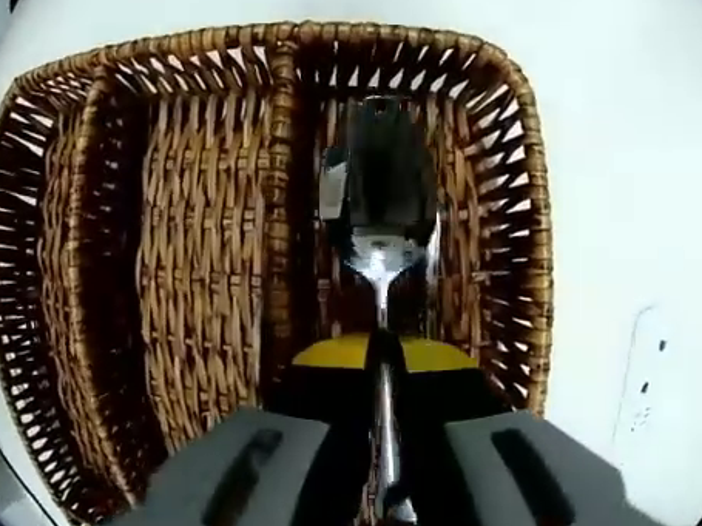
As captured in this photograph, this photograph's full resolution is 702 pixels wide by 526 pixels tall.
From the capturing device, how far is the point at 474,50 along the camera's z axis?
3.45 inches

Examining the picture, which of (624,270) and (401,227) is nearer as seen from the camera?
(401,227)

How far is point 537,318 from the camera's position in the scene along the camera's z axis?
9.2cm

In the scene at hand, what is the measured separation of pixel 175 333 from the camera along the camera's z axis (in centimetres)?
13.3

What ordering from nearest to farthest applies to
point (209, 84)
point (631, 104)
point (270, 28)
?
point (270, 28) < point (209, 84) < point (631, 104)

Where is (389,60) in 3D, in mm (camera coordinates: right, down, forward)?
(13, -71, 100)

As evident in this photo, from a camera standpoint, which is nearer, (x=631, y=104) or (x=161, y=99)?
(x=161, y=99)

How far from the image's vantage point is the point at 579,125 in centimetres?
14.2

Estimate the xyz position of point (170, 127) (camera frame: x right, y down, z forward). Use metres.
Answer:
(-0.087, -0.059, 0.128)

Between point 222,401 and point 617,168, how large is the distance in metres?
0.250

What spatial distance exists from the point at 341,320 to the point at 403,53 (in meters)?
0.105

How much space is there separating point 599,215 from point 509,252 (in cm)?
8.9

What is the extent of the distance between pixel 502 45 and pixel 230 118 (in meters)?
0.151

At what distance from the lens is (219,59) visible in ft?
0.314

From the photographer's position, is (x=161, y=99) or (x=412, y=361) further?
(x=161, y=99)

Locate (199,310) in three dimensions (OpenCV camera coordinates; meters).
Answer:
(-0.066, 0.024, 0.133)

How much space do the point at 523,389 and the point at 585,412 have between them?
11.2 cm

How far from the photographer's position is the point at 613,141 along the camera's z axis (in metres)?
0.144

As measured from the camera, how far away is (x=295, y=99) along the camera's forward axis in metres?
0.094

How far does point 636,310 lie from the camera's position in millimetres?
149

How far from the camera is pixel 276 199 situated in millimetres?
90

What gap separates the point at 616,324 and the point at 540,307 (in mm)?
118

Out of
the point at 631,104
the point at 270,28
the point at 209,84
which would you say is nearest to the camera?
the point at 270,28
